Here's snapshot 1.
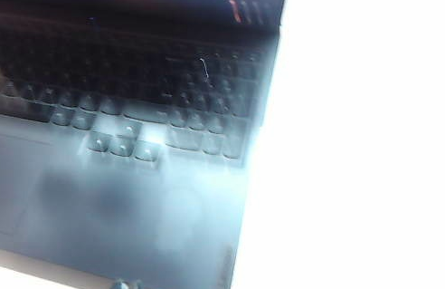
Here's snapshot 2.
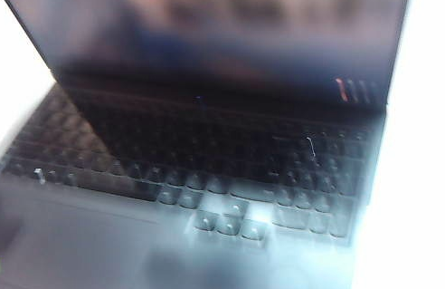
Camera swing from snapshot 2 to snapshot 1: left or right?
right
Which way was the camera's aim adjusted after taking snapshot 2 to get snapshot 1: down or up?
down
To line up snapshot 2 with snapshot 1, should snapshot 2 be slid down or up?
up
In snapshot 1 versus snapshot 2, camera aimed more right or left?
right
